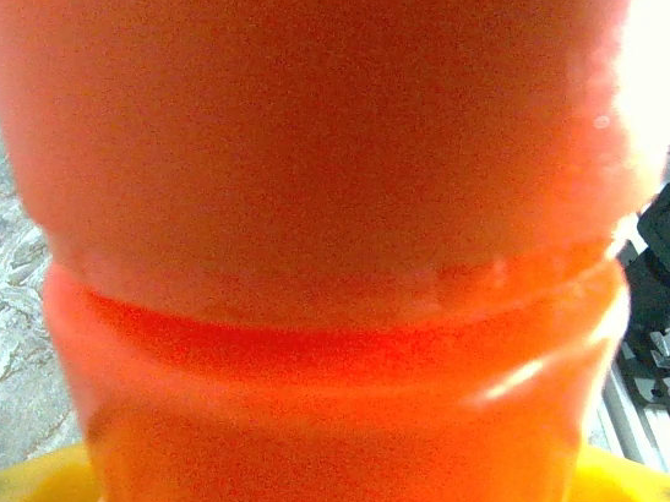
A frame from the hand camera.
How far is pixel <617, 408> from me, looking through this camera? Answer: 0.402 m
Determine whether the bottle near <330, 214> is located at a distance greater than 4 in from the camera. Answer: No
